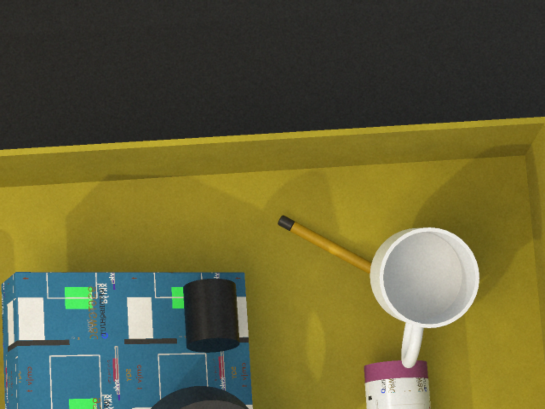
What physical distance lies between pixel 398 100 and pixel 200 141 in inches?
8.75

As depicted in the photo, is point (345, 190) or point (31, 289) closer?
point (31, 289)

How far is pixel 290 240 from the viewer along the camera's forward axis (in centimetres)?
157.6

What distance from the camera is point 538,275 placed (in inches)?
61.30

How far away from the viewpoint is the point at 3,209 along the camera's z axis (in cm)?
158.2

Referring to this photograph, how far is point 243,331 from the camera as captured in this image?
4.939ft

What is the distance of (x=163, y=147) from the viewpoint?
4.852 ft

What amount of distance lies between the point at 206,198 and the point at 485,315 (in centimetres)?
27.0

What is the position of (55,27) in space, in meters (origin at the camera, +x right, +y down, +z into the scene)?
(-0.199, -0.163, 1.620)

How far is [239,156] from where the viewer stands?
1526mm

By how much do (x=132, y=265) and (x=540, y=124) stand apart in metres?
0.382

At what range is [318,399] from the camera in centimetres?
154.7

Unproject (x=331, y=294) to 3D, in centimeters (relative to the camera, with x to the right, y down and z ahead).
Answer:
(5.3, 8.0, 156.6)

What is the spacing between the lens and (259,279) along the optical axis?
1.569m

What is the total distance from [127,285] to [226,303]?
3.44 inches

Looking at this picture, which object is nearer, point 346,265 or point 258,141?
point 258,141
